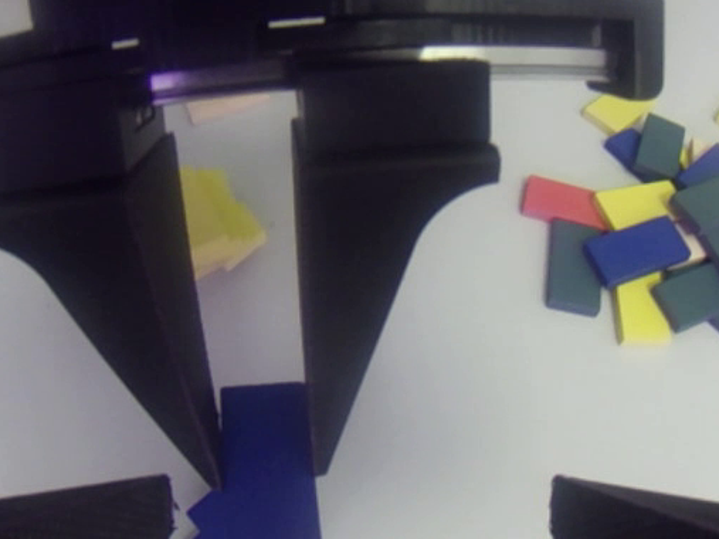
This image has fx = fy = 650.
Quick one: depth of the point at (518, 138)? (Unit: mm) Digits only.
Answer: 300
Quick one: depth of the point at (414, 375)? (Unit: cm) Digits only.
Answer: 23.0
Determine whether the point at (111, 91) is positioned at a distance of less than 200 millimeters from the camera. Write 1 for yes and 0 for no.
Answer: 1
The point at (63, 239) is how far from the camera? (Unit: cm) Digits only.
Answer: 9.5
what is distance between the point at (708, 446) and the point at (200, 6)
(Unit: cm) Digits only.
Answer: 22.4
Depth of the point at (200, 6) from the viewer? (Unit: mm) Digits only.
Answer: 80
